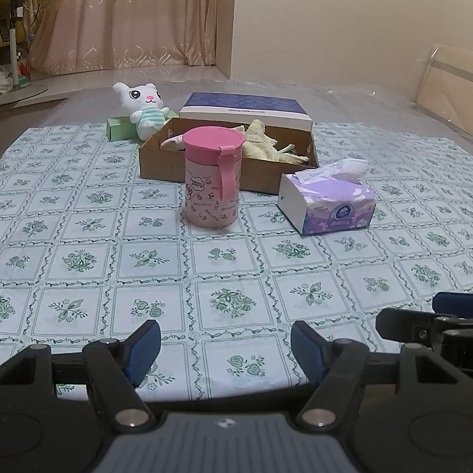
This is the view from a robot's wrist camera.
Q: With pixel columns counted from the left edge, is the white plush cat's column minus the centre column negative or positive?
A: negative
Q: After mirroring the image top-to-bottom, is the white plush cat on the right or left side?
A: left
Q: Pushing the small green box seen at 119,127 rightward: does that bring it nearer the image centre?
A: yes
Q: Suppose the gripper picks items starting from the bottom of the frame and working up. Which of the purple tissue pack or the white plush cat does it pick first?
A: the purple tissue pack
